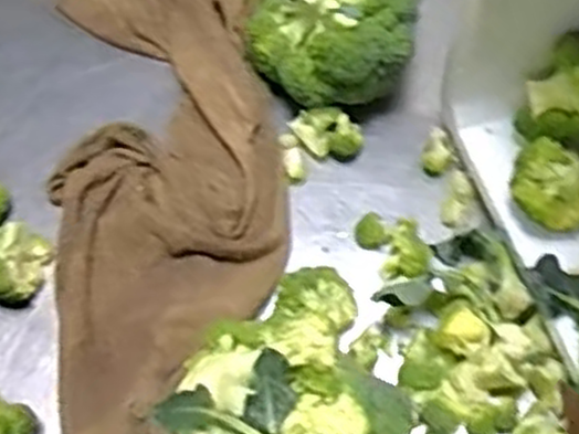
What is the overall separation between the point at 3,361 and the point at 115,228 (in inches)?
4.17

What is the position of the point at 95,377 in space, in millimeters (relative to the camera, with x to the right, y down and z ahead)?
(-117, 96, 533)

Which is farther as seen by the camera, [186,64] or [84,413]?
[186,64]

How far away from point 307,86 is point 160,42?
14.0 centimetres

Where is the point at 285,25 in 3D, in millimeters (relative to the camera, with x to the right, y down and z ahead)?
(-3, -138, 597)

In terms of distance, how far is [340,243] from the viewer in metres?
0.58

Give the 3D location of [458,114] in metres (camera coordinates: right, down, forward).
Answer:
(0.116, -0.070, 0.566)

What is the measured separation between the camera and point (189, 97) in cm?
61.1

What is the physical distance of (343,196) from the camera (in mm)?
596

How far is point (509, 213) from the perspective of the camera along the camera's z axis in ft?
1.78

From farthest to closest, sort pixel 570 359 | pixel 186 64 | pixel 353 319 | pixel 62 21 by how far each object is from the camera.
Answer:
pixel 62 21 > pixel 186 64 > pixel 353 319 > pixel 570 359

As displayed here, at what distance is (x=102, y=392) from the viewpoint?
52.9cm

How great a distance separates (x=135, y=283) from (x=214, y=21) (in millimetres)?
206

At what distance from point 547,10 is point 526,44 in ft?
0.09

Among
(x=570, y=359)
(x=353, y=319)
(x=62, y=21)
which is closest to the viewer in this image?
(x=570, y=359)

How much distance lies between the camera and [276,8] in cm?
61.2

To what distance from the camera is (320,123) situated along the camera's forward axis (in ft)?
1.99

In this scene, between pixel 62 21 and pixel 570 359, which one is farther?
pixel 62 21

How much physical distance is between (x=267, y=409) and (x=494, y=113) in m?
0.26

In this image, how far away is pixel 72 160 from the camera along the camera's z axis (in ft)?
1.97

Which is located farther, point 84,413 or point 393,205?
point 393,205

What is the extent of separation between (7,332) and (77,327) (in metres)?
0.05

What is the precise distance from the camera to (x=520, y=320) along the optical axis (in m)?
0.52
